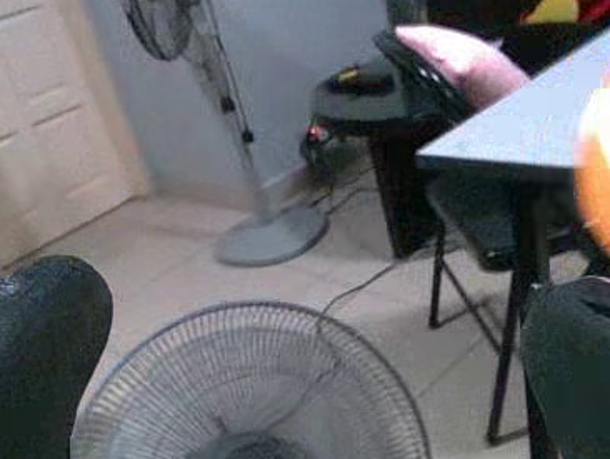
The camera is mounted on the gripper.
* **the spot at (605, 441) camera range (centimetres):** 8.0
* **the spot at (285, 439) camera range (centimetres):** 79.9
* **the spot at (10, 384) camera range (centimetres):** 6.6
* **the spot at (475, 67) camera range (centimetres):** 102.3
* **the spot at (567, 413) camera range (centimetres):** 8.9
* **the spot at (97, 429) camera range (centimetres):** 74.3
* **the spot at (54, 423) depth value (centimetres):** 7.7
